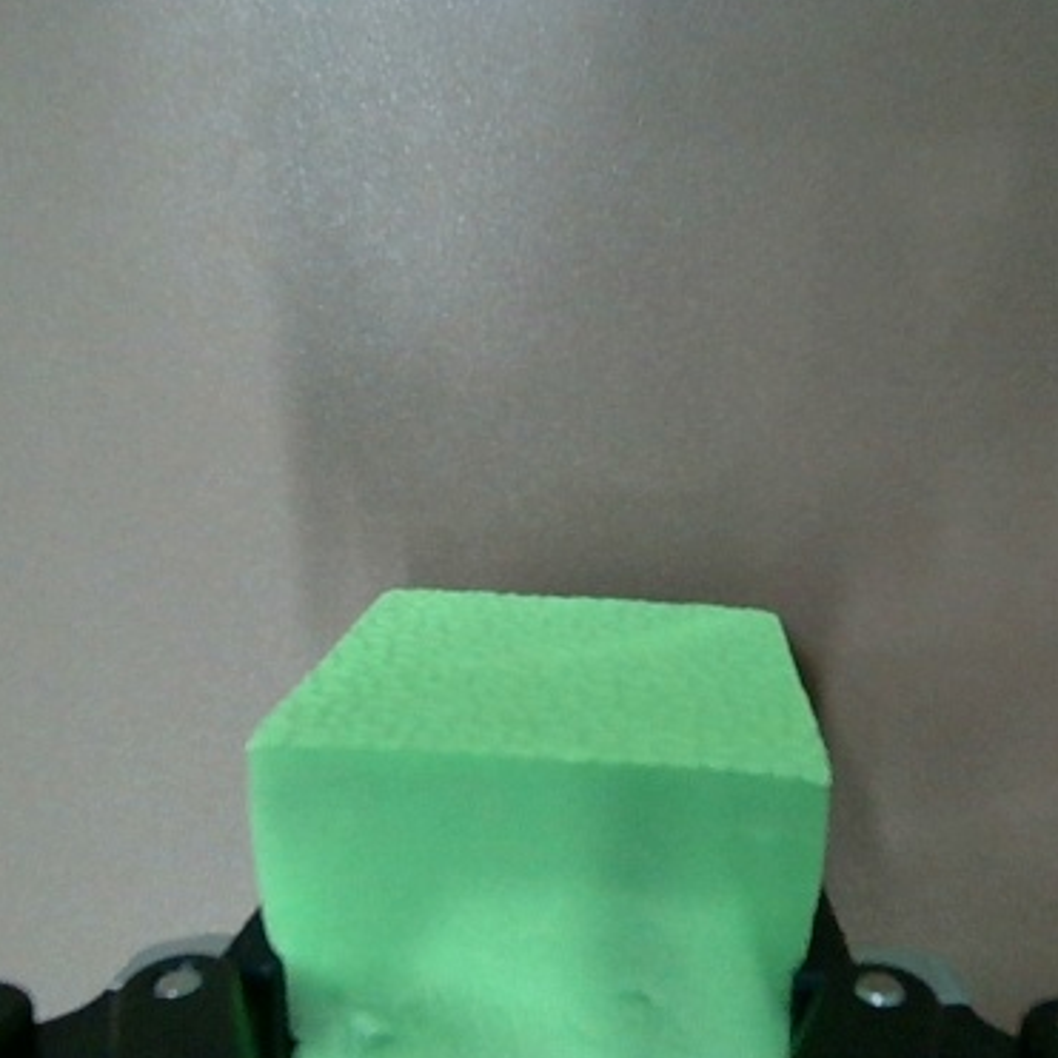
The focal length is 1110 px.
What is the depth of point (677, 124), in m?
0.173
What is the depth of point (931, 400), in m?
0.177
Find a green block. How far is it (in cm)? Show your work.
Pixel: (540, 814)
Edge pixels: (260, 881), (819, 881)
Apparent span = 819 - 260 = 559 px
Physical span ≈ 5.9 cm
Distance = focal length · physical span / apparent span = 1110 · 5.9 / 559 = 11.7 cm
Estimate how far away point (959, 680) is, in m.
0.182
